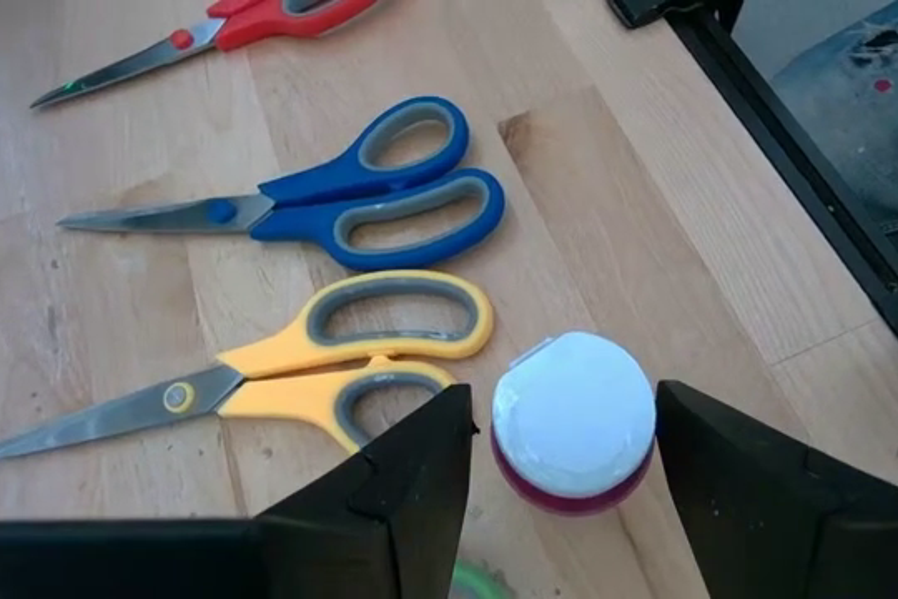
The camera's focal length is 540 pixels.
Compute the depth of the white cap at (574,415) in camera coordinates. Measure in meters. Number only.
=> 0.085
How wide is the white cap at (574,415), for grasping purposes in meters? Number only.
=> 0.026
